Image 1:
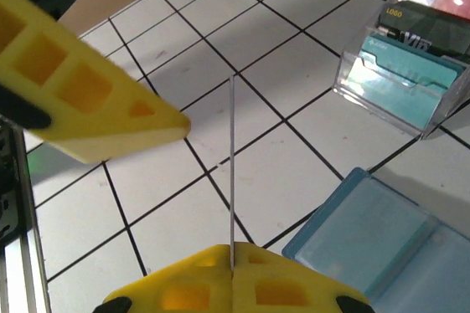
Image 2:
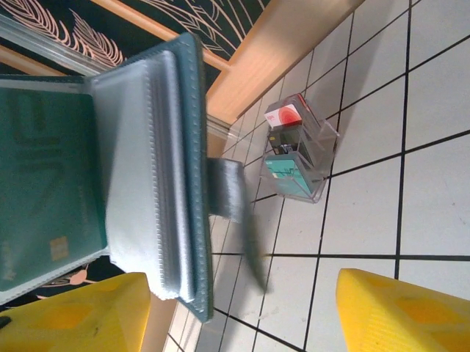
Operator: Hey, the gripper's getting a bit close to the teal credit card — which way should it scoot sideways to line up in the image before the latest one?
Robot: right
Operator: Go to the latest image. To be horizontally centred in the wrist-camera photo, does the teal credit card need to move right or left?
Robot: right
